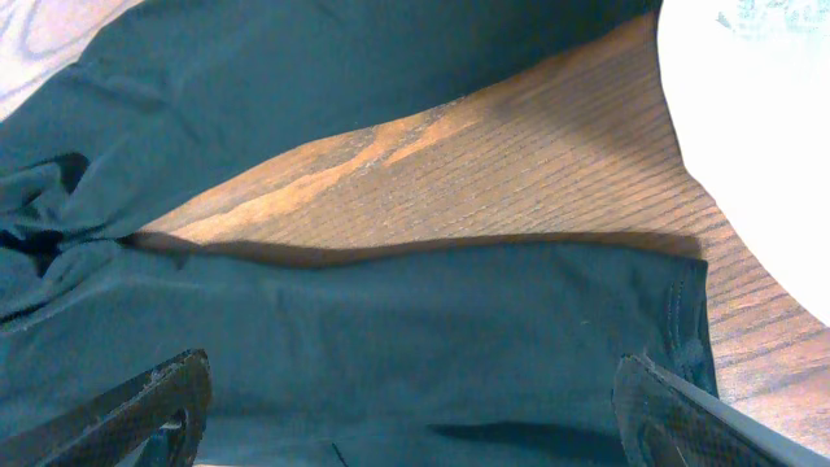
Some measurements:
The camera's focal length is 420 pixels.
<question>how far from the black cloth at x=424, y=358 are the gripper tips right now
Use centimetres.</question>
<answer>14</answer>
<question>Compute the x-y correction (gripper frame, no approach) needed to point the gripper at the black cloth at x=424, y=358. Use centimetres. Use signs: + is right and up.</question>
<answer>1, -9</answer>
